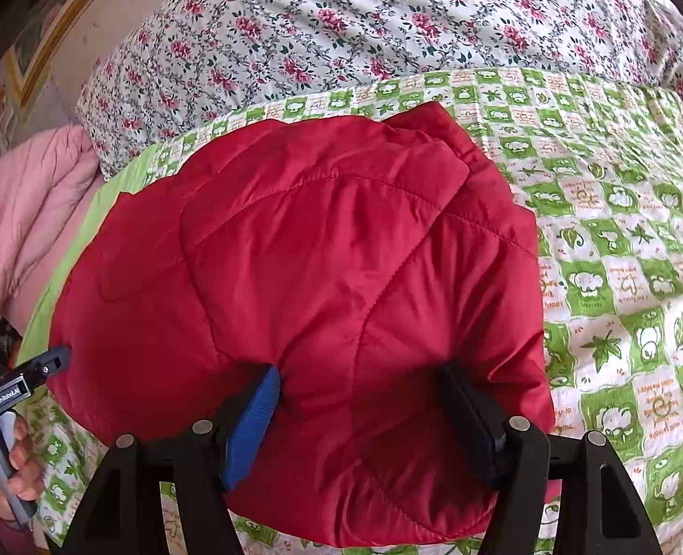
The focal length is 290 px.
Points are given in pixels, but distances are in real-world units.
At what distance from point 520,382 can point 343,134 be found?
19.8 centimetres

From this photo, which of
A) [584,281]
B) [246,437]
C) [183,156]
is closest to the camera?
[246,437]

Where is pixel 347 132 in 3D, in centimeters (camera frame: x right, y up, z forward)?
(0.4, 11.3, 20.6)

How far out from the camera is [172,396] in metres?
0.111

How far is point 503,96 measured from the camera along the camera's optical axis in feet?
1.031

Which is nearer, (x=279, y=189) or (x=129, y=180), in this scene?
(x=279, y=189)

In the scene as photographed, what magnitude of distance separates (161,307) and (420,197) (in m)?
0.146

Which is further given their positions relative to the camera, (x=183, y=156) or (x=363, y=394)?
(x=183, y=156)

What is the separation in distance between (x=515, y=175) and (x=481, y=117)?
148mm

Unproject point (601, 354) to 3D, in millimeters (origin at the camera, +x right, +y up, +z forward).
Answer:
(145, -42, 109)

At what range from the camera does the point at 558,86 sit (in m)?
0.289

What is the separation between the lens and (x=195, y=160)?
0.241 meters

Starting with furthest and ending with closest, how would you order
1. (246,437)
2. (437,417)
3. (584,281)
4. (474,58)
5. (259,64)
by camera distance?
(259,64) → (474,58) → (584,281) → (437,417) → (246,437)

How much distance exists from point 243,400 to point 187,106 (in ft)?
2.095

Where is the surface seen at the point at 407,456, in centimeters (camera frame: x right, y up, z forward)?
(2.4, -6.5, 9.0)

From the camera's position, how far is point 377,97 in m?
0.400

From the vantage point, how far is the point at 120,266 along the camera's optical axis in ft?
0.540

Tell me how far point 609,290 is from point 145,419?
11.14 inches

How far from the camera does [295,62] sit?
403 mm

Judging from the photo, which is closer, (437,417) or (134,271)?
(437,417)

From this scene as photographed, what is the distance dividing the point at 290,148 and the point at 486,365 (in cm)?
17.7

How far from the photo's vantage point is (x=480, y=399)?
7.9cm

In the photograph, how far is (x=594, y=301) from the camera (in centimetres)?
13.3
